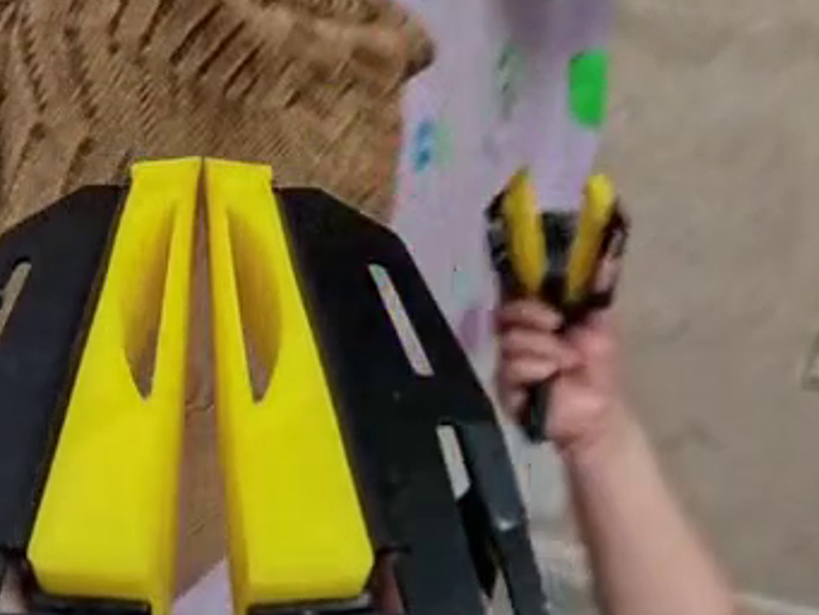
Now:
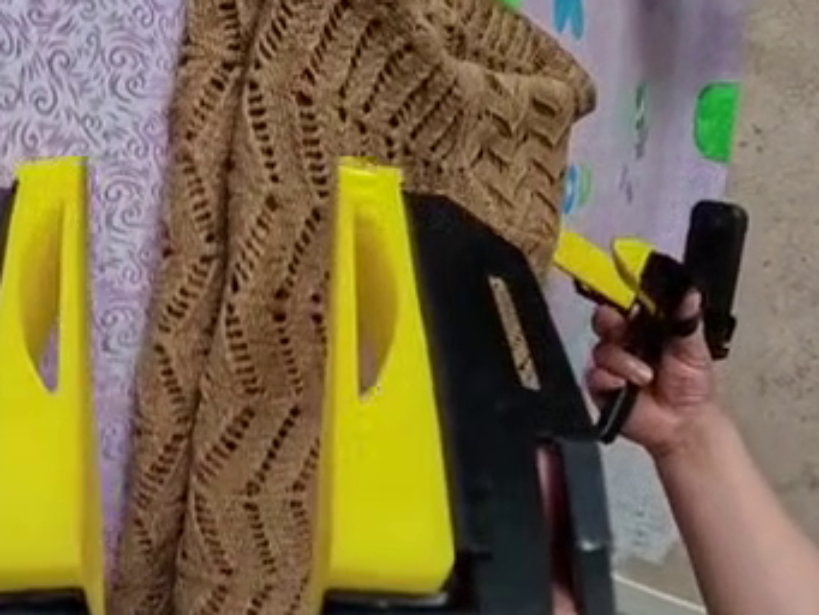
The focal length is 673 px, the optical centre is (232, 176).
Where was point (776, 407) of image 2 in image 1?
[658, 363]
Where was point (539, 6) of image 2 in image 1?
out of view
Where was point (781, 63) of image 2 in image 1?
[652, 30]
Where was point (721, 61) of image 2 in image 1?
[591, 29]
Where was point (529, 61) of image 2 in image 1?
[359, 13]
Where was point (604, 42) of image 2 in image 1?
[459, 5]
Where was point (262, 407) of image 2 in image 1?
hidden
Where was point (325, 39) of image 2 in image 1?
out of view
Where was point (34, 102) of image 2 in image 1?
out of view
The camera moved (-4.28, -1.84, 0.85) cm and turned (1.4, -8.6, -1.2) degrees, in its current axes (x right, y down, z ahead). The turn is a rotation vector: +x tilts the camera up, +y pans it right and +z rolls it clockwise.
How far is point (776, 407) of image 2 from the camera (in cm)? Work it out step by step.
In image 1: (658, 363)
Lens distortion: too large to triangulate
Estimated depth ≈ 95.7 cm
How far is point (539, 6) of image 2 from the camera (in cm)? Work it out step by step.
In image 1: out of view, so can't triangulate
Estimated depth ≈ 46.5 cm
